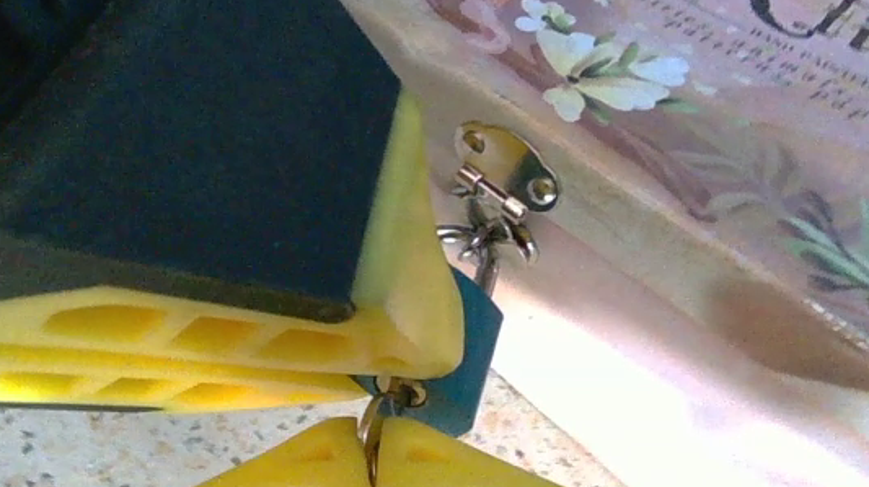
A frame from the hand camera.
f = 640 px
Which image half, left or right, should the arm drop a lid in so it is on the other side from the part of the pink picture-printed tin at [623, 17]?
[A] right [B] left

[B]

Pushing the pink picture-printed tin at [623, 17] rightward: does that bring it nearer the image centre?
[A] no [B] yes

[A]

